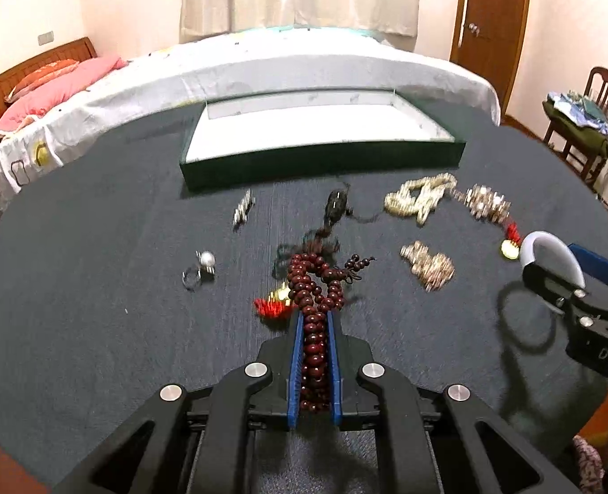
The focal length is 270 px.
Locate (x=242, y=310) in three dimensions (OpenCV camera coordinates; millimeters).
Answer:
(-40, 41, 174)

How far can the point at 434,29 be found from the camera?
4.706 feet

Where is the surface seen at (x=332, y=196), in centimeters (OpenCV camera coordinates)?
(2.4, -4.4, 23.3)

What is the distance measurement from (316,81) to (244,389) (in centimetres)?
63.2

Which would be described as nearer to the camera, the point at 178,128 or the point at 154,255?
the point at 154,255

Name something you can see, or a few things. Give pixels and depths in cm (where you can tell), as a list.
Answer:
- dark red bead bracelet (314, 283)
- white floor (316, 132): 34.7 cm
- silver clip (243, 207): 23.2 cm
- pearl ring (200, 267)

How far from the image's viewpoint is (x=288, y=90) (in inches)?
15.44

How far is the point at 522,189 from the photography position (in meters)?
0.274

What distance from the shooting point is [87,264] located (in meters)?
0.199

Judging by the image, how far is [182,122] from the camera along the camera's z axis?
425 mm

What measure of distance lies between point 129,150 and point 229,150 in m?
0.196

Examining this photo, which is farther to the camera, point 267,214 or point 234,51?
point 234,51

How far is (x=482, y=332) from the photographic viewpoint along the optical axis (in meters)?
0.154

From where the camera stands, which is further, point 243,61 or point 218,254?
point 243,61

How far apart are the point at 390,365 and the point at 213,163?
8.90 inches

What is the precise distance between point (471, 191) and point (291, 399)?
278 millimetres

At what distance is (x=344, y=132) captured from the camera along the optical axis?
1.131 ft

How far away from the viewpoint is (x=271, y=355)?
85 mm
